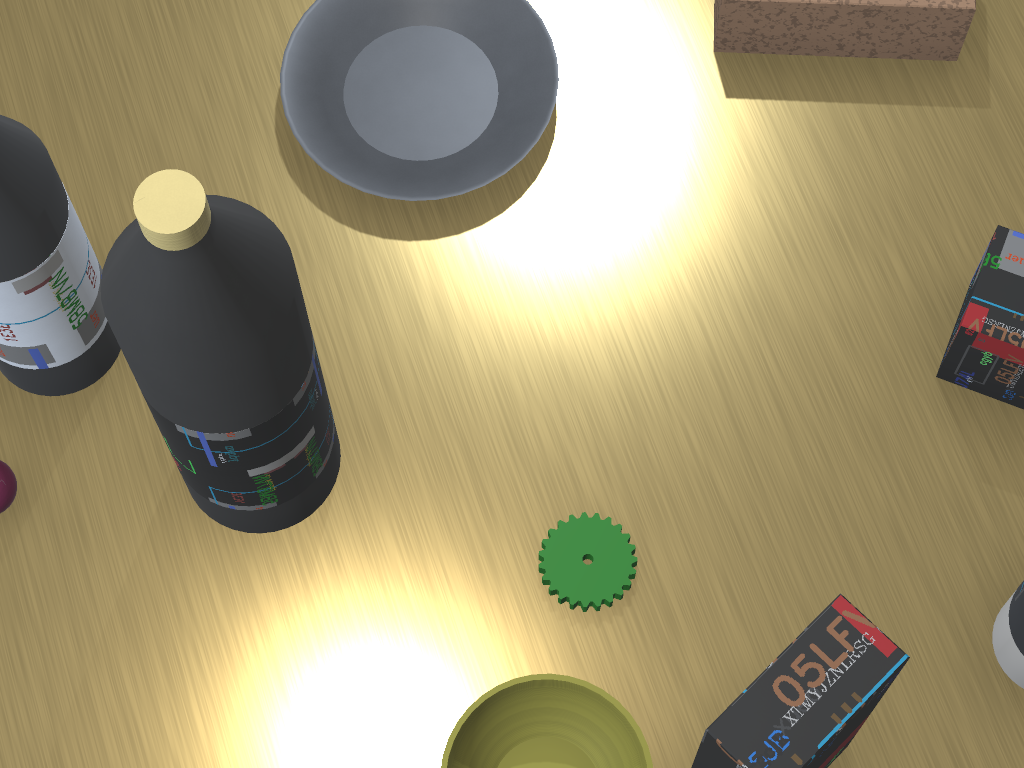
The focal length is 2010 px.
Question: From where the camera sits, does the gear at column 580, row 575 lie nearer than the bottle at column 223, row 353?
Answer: no

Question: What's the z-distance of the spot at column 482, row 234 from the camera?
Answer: 117.2 cm

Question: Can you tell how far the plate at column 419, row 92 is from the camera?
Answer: 120.3 cm

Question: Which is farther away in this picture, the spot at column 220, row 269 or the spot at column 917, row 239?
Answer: the spot at column 917, row 239

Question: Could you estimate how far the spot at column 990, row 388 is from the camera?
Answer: 112.0 cm

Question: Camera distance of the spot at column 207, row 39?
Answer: 122.3 cm

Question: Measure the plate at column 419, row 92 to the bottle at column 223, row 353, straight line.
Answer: 36.4 cm

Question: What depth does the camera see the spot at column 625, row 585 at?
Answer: 108.2 cm

